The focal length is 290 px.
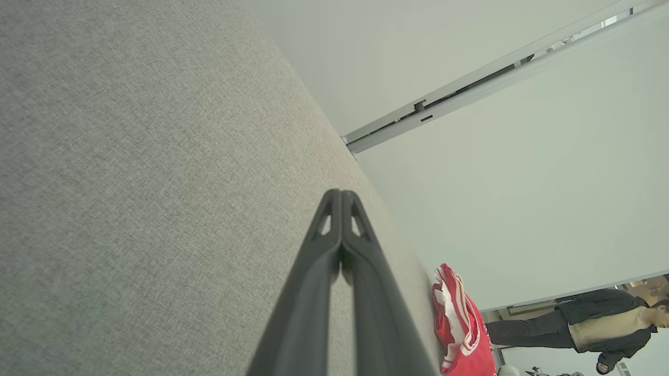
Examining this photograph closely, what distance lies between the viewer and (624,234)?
98.5 cm

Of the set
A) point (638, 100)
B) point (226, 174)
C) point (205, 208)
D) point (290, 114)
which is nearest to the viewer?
point (205, 208)

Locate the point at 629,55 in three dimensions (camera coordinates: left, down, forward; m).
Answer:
(-0.721, -0.323, 0.656)

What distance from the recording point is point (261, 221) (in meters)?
0.235

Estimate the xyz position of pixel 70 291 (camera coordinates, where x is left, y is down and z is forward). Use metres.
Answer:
(0.122, 0.048, 0.125)

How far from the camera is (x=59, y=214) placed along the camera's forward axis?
12.9 centimetres

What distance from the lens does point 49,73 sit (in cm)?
14.1

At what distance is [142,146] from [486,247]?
1.215m

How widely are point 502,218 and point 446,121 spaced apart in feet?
1.491

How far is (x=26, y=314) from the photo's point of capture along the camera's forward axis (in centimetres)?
11.1

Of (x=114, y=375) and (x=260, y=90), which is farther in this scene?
(x=260, y=90)

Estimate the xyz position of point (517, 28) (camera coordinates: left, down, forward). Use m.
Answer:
(-0.435, -0.379, 0.659)

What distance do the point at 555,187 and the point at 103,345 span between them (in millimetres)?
1154

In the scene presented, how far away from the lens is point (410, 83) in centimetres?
77.6

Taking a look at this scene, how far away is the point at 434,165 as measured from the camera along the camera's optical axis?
92.7cm

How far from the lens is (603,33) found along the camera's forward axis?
64.2cm

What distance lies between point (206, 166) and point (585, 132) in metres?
1.015

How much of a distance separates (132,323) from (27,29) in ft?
0.544

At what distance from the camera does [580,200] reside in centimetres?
93.7

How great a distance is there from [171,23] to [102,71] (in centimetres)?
9.1

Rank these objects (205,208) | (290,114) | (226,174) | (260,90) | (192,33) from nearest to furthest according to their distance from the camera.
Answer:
(205,208)
(226,174)
(192,33)
(260,90)
(290,114)

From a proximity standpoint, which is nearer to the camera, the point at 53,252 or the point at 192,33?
the point at 53,252

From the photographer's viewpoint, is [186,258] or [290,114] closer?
[186,258]
